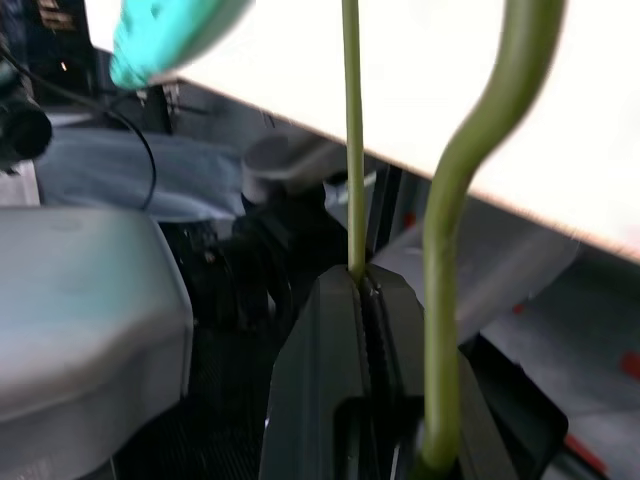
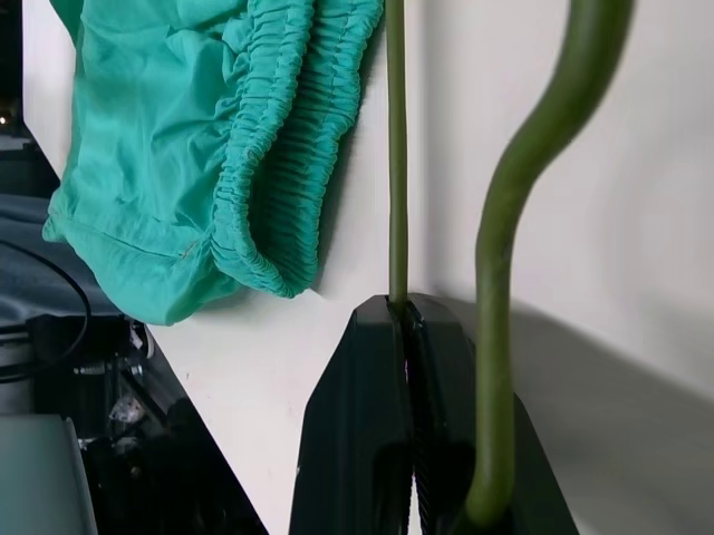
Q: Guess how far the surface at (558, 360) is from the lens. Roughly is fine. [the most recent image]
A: 80 millimetres
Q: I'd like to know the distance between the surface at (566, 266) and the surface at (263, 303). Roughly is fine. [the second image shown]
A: 100 millimetres
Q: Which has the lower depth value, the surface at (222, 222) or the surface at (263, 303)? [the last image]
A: The surface at (222, 222)
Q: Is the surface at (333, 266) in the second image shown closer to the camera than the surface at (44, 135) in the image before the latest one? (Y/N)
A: Y
